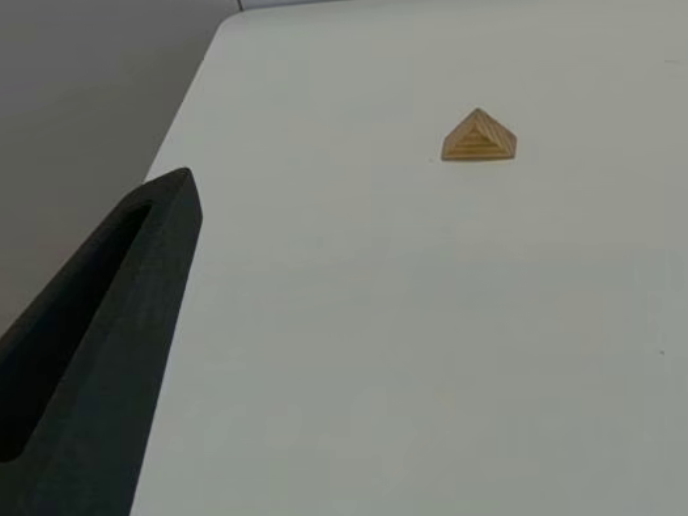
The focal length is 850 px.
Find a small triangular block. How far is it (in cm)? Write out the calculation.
Location: (481, 140)
Opposite edges: (449, 134), (513, 134)
Size in the image = 513 - 449 = 64 px
True size ~ 4.1 cm
Distance from the camera = focal length * true size / size in the image = 850 * 4.1 / 64 = 54.5 cm
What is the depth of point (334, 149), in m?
0.56
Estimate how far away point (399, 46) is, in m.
0.66
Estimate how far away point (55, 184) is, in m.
0.89
